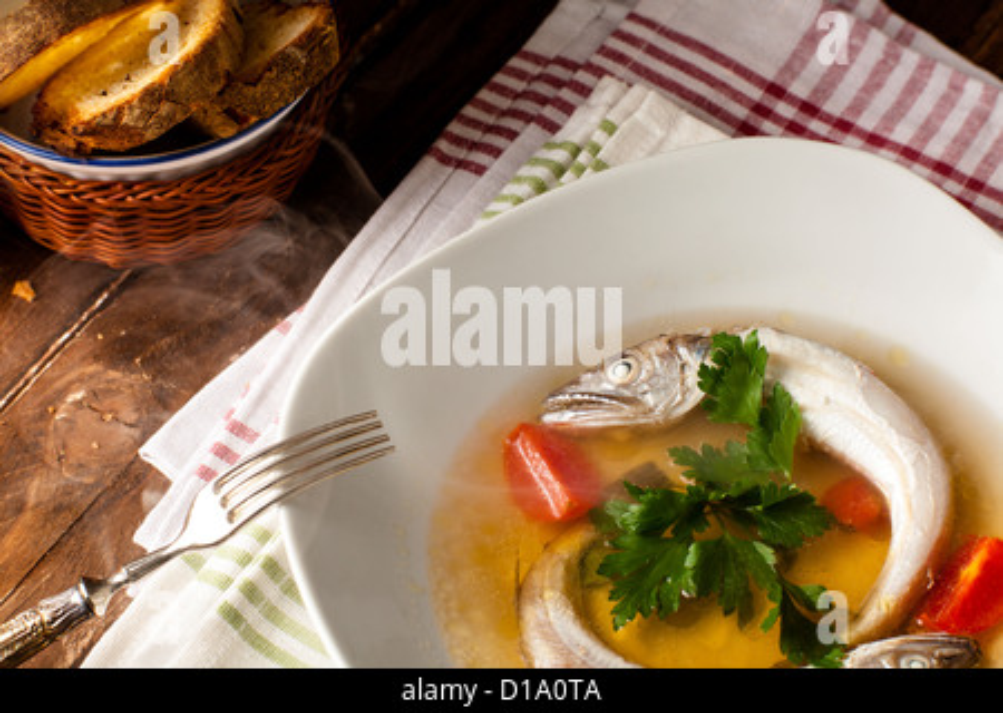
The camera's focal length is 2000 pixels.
Question: Give an estimate of the overall length of the fork tine near (306, 477).
(a) 2.4 centimetres (b) 1.2 centimetres (c) 0.6 centimetres (d) 4.9 centimetres
Answer: d

Question: I'd like to know the width of the tomato piece near (549, 473).
(a) 4.9 centimetres (b) 9.8 centimetres (c) 2.4 centimetres
Answer: c

Question: Jaw opening for the green herb sprig near (732, 506)?
(a) 6.5 centimetres (b) 3.4 centimetres
Answer: a

